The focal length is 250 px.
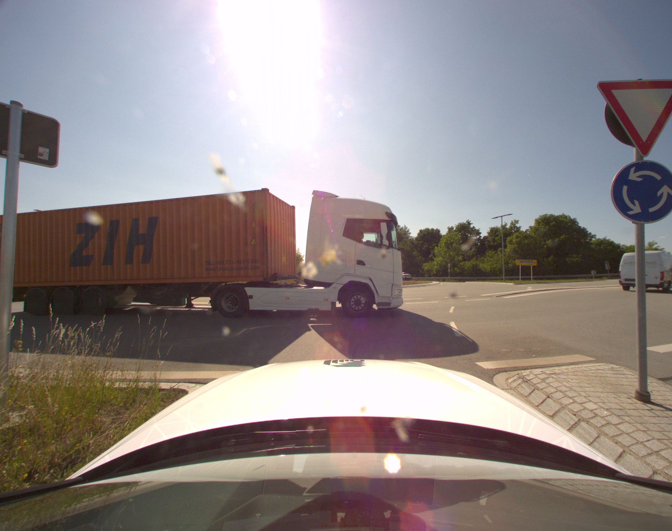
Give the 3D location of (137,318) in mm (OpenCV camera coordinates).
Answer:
(-6815, 1780, 8407)

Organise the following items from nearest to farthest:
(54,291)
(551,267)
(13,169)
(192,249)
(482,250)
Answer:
(13,169) → (192,249) → (54,291) → (551,267) → (482,250)

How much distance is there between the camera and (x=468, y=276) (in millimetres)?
43689

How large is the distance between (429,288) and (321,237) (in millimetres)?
12746

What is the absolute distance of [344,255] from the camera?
25.2 ft

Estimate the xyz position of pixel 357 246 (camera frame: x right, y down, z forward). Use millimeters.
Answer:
(526, -543, 7803)

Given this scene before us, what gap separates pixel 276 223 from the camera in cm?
930

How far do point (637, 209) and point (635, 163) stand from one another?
450mm

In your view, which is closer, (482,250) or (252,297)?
(252,297)

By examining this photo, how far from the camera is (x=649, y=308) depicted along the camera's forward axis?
862cm

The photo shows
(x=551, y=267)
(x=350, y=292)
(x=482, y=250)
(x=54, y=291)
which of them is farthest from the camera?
(x=482, y=250)

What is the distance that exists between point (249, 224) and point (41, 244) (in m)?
8.85

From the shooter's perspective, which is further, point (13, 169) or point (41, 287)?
point (41, 287)

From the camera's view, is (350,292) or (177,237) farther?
(177,237)

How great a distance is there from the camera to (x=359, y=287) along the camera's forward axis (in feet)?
25.2

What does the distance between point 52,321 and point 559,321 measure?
15342mm

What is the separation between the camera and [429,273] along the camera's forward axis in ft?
157

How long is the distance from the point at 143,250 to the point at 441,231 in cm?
6866

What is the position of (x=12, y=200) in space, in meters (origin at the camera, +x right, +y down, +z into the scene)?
(-3.03, -0.58, 2.32)

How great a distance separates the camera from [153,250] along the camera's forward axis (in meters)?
8.71

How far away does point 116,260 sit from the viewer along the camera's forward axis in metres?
9.04

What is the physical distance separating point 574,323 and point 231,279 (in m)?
9.63

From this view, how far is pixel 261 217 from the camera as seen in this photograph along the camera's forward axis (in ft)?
27.1
